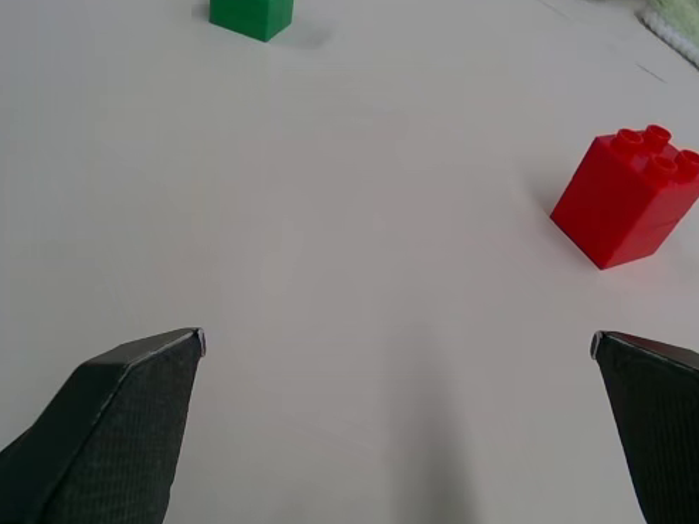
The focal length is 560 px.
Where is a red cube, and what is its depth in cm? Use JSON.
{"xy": [635, 184], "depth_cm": 18.6}
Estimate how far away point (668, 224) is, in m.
0.199
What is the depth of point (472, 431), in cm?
14.1
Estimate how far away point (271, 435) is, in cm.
12.6
